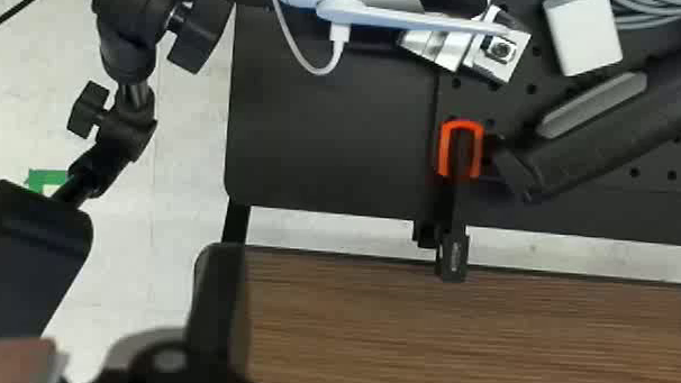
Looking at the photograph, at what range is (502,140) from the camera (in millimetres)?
564

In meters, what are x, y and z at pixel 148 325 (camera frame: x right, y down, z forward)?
(-0.318, 0.222, 1.368)

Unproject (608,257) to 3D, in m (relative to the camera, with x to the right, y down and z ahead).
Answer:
(0.200, 0.049, 0.615)

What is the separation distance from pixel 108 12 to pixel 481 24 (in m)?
0.228

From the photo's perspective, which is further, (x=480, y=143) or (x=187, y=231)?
(x=187, y=231)

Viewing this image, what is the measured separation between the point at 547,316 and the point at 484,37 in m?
0.211

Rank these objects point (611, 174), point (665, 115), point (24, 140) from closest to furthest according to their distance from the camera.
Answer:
point (665, 115)
point (611, 174)
point (24, 140)

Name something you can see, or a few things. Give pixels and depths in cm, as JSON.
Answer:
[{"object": "black perforated board", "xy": [668, 165], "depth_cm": 57.7}]

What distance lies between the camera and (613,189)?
22.93 inches

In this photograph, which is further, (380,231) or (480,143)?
(380,231)

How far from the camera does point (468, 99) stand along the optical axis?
568 millimetres

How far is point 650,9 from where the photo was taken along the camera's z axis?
0.547m

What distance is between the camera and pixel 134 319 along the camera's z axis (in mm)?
1365

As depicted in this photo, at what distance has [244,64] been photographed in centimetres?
57.3

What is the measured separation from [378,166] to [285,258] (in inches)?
3.78

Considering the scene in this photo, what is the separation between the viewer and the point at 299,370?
61.8 cm

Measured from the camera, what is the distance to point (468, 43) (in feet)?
1.774

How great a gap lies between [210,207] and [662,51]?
88.7cm
